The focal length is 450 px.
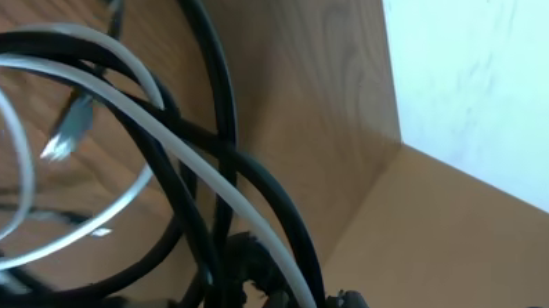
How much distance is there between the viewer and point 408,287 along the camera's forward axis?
84.0cm

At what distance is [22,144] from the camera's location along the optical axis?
258mm

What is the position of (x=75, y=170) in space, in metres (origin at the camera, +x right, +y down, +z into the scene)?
(-0.128, 0.011, 0.302)

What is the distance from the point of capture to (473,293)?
79.9 centimetres

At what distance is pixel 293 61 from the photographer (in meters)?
0.451

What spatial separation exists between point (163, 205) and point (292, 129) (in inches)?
7.21

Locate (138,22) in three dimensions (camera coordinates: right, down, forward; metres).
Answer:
(-0.083, -0.081, 0.286)

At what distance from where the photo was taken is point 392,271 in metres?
0.862

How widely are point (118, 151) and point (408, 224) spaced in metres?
0.694

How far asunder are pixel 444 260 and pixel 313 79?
52.8 cm

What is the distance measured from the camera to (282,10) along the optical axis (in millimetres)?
396

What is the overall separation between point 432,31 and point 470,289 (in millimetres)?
511

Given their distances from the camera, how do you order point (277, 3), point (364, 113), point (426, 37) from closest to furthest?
point (277, 3) → point (426, 37) → point (364, 113)

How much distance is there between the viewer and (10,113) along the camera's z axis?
0.241 meters

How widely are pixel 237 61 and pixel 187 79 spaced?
0.182 feet

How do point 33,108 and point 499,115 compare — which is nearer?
point 33,108

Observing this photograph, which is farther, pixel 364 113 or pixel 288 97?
pixel 364 113

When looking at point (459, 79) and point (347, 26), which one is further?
point (459, 79)

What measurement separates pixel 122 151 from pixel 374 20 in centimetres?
36.4

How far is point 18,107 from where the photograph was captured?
0.253 meters

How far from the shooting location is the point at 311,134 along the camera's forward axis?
56.7cm

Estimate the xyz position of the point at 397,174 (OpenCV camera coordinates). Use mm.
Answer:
(262, 44, 933)

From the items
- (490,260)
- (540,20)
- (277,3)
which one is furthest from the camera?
(490,260)
